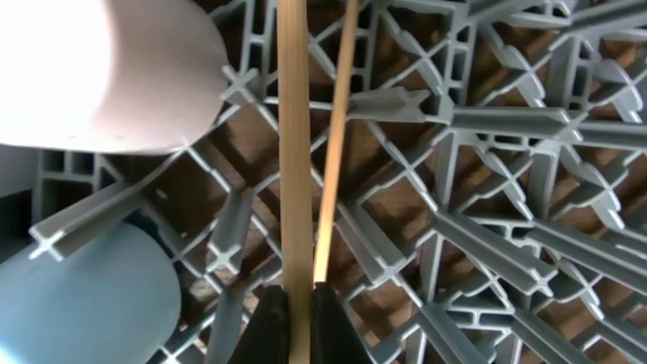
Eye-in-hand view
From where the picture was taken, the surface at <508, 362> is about 23.3 cm away.
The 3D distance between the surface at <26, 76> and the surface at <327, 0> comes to 13.7 cm.
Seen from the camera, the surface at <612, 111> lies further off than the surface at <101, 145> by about 9.2 cm.
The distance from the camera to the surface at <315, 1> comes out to 19.3 cm.
